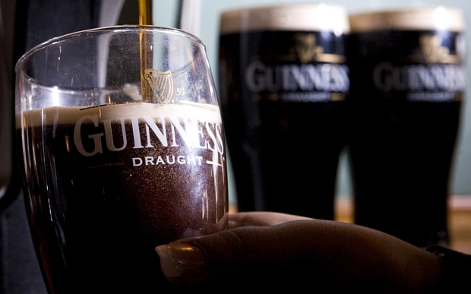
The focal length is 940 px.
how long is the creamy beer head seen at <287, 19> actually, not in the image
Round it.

About 8 cm.

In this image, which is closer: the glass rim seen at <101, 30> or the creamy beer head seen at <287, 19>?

The glass rim, by the look of it.

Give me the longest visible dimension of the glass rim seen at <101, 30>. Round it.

I make the glass rim seen at <101, 30> about 8 cm.

